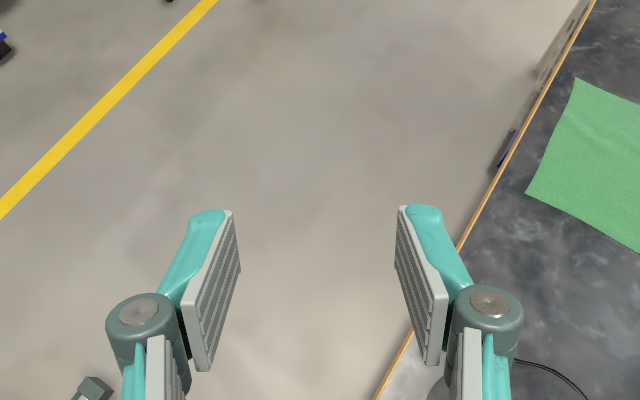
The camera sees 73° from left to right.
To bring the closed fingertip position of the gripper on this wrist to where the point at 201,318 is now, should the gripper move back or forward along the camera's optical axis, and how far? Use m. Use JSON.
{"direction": "back", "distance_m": 0.027}

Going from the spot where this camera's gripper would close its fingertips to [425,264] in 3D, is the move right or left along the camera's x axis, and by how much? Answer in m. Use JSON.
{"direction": "right", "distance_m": 0.028}

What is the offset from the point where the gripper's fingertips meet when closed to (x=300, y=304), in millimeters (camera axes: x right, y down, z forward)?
(-57, 295, 1176)

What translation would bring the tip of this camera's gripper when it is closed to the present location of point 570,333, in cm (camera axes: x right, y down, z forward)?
(26.9, 12.4, 33.2)

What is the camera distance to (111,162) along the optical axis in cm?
150.7

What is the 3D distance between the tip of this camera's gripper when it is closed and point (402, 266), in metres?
0.027

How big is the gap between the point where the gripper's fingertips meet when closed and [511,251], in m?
0.432

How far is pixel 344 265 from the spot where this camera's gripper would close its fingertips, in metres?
1.238

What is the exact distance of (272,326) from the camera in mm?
1287

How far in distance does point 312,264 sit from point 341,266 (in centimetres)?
9.0

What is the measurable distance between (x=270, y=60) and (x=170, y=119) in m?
0.438

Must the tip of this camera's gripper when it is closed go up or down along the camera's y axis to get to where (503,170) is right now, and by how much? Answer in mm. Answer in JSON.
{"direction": "up", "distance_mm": 56}

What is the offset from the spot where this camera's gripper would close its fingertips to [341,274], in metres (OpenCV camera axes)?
(0.067, 0.211, 1.210)

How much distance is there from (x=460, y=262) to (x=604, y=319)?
0.464 meters

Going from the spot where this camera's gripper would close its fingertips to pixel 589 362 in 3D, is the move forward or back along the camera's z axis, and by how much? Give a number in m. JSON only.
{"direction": "forward", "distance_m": 0.320}

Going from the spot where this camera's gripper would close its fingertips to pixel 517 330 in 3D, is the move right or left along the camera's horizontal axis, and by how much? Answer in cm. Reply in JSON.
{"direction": "right", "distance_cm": 4.3}

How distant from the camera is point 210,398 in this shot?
1.213 m

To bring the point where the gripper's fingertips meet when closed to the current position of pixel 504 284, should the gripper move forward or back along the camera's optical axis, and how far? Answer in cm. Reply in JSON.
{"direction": "forward", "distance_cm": 35.3}

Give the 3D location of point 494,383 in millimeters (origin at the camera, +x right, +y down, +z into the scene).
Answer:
(32, 34, 81)

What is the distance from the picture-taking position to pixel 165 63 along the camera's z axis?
1.673 meters
